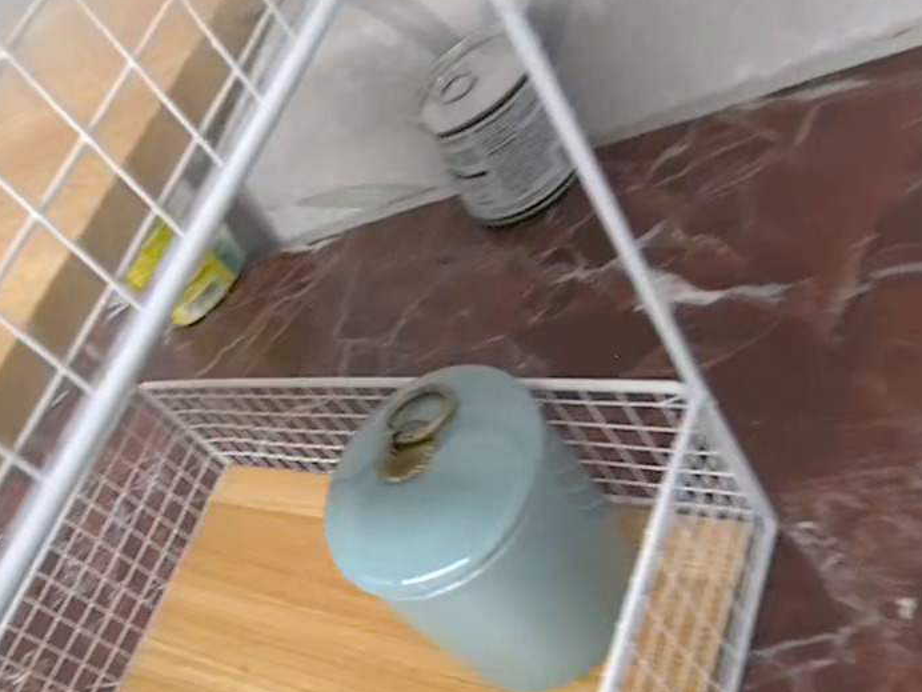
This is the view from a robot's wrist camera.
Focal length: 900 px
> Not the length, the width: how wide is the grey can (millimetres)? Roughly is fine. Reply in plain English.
Close to 55 millimeters.
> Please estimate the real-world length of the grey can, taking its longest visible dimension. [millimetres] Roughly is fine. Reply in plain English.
Roughly 96 millimeters at its longest.
